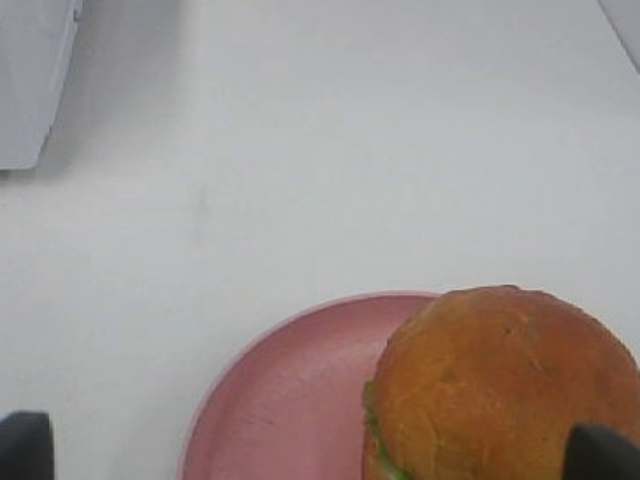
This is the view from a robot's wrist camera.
Input: Of the two, the surface at <255, 125> and the burger at <501, 426>, which is closest to the camera?
Output: burger at <501, 426>
Input: What's the range from the camera to the surface at <218, 294> in inches? Just the number.
Output: 18.4
Input: checking depth order, the surface at <364, 67> or the surface at <282, 398> nearer the camera?
Output: surface at <282, 398>
Input: For this image, determine the depth of the surface at <67, 419>. [inches] Just the number.
Output: 16.3
Input: Camera distance of the surface at <498, 447> in inches? Just the number.
Output: 11.8
Input: The surface at <255, 125> from the burger at <501, 426>, distance in inches? Just the number.
Output: 12.5
Input: Camera-to-surface at <507, 282> range in inches? Just the number.
Output: 18.8
Input: If you measured straight from the surface at <507, 282> to the surface at <67, 419> with a ruler, what would you get in inches? Just the number.
Output: 9.4
